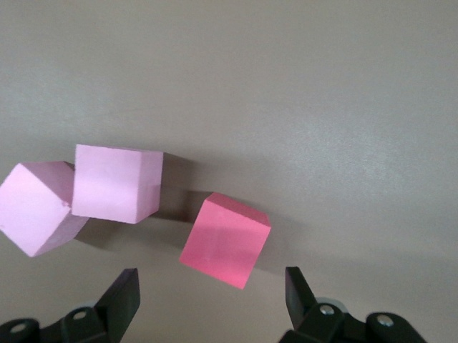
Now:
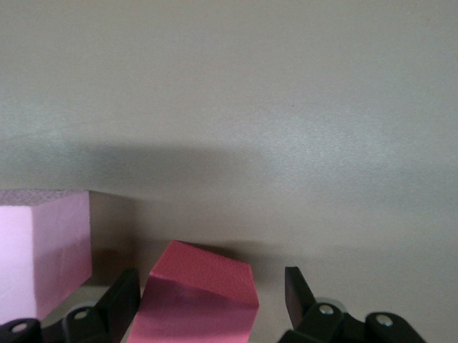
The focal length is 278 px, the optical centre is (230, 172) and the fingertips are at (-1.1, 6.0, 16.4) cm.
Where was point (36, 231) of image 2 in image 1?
[141, 167]
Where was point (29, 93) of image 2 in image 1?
[131, 82]
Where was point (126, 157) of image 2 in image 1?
[190, 132]
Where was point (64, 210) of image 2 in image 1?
[152, 160]
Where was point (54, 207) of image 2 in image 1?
[149, 156]
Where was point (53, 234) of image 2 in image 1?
[146, 173]
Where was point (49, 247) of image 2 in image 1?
[144, 180]
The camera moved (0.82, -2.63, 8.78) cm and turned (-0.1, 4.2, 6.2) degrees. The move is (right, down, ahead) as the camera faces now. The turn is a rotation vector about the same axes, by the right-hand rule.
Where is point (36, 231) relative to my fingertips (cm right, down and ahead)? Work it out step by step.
Same point in image 1: (141, 167)
Lens distortion: small
Corrected for the turn = (141, 167) rotated by (0.1, -4.2, -6.2) degrees = (118, 177)
Shift in x = 118 - 36 = 82 px
Pixels from centre = 118 - 230 = -112 px
Depth = (focal length × move right - pixels from centre × move ahead) / shift = (278 × 0.82 - (-112) × 8.78) / 82 = (227.96 - (-983.36)) / 82 = 1211.32 / 82 = 14.8 cm
Right of the camera ≈ -10.5 cm
Down from the camera ≈ 3.2 cm
Offset = (right, down, depth) - fingertips = (-10.5, 3.2, 14.8) - (-1.1, 6.0, 16.4) = (-9.4, -2.8, -1.6) cm
If I closed now, would that point be between the fingertips? no
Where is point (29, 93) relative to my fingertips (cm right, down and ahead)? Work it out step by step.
Same point in image 1: (131, 82)
Lens distortion: small
Corrected for the turn = (131, 82) rotated by (0.1, -4.2, -6.2) degrees = (98, 91)
Shift in x = 98 - 29 = 69 px
Pixels from centre = 98 - 230 = -132 px
Depth = (focal length × move right - pixels from centre × move ahead) / shift = (278 × 0.82 - (-132) × 8.78) / 69 = (227.96 - (-1158.96)) / 69 = 1386.92 / 69 = 20.1 cm
Right of the camera ≈ -14.7 cm
Down from the camera ≈ -5.8 cm
Offset = (right, down, depth) - fingertips = (-14.7, -5.8, 20.1) - (-1.1, 6.0, 16.4) = (-13.6, -11.8, 3.7) cm
If I closed now, would that point be between the fingertips? no
